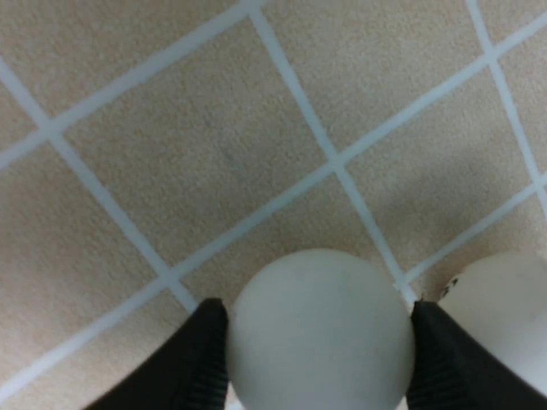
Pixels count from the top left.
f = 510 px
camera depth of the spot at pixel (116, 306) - 11.6 cm.
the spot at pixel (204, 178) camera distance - 11.4 cm.
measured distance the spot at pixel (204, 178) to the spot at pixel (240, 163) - 0.9 cm.
